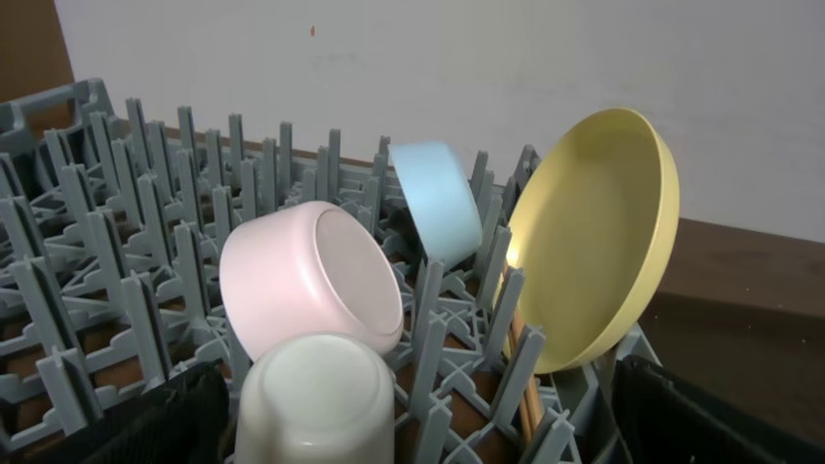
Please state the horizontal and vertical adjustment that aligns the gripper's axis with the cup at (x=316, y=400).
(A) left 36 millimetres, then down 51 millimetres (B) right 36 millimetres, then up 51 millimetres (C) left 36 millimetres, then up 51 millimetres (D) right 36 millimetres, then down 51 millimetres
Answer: A
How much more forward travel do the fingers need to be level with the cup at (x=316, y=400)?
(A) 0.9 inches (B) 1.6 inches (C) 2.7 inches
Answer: B
